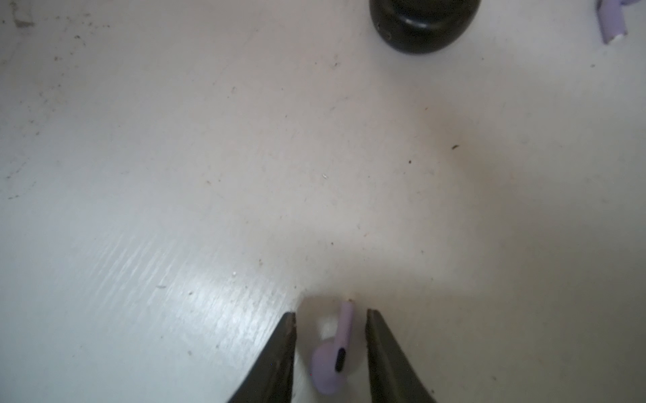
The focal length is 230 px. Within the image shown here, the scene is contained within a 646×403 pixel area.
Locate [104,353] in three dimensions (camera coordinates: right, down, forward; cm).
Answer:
(-10.2, 6.6, 10.2)

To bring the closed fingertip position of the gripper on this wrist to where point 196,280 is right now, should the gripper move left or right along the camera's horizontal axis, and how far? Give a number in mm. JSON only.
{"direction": "left", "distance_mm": 61}

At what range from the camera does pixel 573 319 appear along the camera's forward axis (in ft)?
0.302

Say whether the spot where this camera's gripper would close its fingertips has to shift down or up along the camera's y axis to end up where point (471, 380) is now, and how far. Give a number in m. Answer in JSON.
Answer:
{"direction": "down", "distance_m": 0.020}

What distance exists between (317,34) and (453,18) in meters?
0.063

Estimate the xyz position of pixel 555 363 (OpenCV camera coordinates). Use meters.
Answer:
(0.090, 0.063, 0.091)

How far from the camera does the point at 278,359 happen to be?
68 mm

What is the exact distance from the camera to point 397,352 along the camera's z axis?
0.073 meters

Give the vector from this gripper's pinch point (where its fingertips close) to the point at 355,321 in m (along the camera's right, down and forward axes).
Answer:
(0.012, 0.001, 0.004)

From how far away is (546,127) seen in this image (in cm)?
10.2

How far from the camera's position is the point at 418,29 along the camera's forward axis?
9.7 cm

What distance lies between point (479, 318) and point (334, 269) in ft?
0.207

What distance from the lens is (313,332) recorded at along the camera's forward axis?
9.9 cm

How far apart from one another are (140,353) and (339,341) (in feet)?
0.292

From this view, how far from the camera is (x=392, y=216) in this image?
0.334 ft

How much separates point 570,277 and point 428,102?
9.2 centimetres

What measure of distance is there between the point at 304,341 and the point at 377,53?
131 millimetres

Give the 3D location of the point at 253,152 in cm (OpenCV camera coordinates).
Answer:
(-3.8, -2.0, 10.9)

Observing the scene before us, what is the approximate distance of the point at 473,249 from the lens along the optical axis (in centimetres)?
9.8

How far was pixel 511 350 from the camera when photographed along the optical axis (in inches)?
3.64

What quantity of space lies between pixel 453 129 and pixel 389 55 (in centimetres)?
4.6

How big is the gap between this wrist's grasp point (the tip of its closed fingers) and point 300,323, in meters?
0.014
